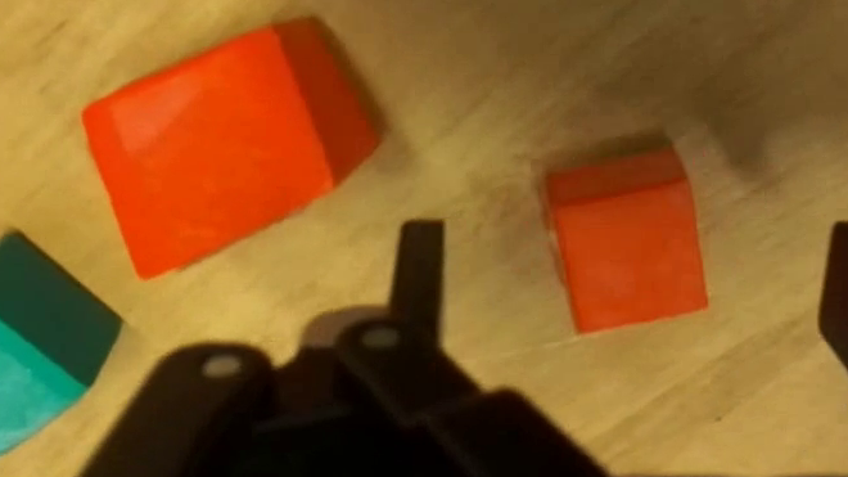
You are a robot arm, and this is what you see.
### Mirror this picture across its vertical midline: is the larger red block at 220,156 now left or right of centre?
right

### If a waterline drawn on the image rose steadily from its bottom edge, which of the larger red block at 220,156 or the small red block at 635,259 would it reach first?
the small red block

### If the camera photo were rotated 180 degrees, which side of the larger red block at 220,156 would the small red block at 635,259 appear on: right or left?
left

### Suppose a robot must pull the small red block at 635,259, not push it, so it ends up further off-centre in the image. Which side of the small red block at 635,259 should the gripper hold, right or left?
right

